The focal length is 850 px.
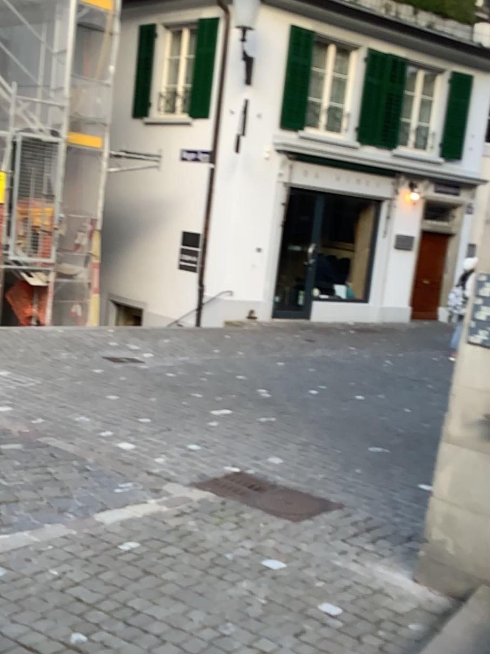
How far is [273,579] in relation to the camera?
169 inches

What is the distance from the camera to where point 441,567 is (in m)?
4.29

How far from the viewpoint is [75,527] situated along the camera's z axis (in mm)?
4809

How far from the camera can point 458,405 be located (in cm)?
422

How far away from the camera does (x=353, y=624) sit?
3.85 meters

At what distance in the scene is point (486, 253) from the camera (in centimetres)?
414

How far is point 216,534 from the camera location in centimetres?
486

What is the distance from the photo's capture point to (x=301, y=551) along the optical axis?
15.5 feet
